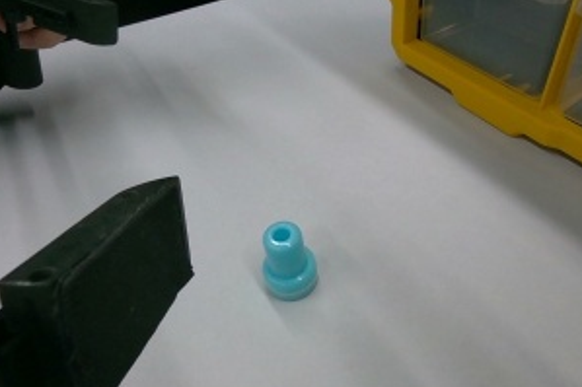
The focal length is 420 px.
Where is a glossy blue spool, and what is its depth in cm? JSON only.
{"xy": [289, 265], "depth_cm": 19.1}
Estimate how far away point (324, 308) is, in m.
0.20
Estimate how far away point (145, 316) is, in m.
0.07
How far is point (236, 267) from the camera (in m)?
0.22
